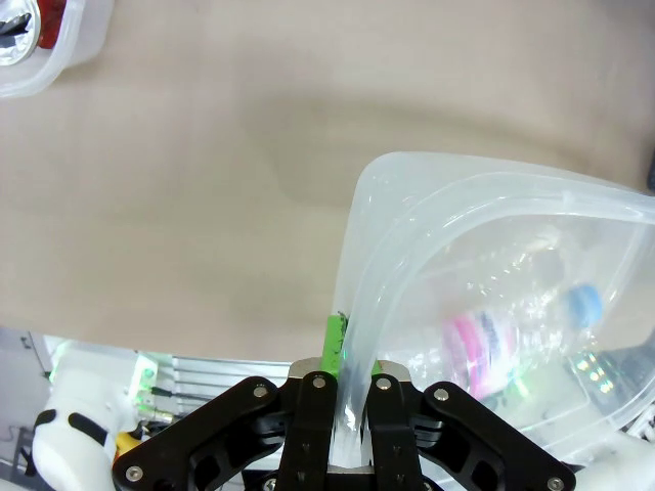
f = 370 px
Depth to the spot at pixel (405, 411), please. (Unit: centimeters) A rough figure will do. ~10 centimeters.
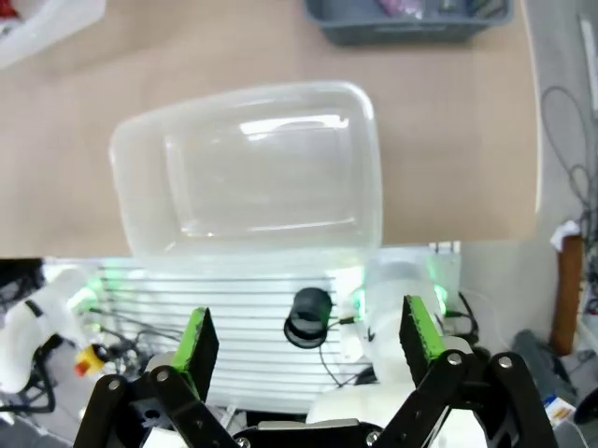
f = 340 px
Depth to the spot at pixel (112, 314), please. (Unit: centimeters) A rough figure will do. ~76 centimeters.
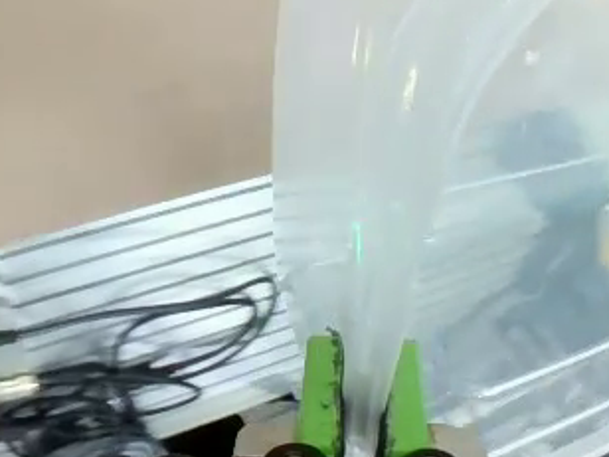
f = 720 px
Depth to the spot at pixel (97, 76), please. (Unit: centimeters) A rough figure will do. ~31 centimeters.
